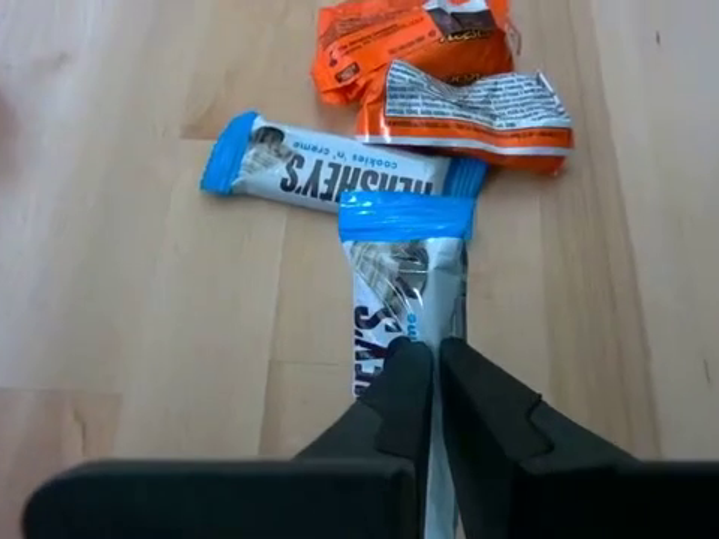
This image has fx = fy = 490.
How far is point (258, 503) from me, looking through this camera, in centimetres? 4 cm.
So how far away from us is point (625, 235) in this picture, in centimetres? 17 cm.
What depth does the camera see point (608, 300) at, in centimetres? 16 cm.
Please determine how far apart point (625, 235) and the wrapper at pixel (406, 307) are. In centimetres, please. 10 cm.
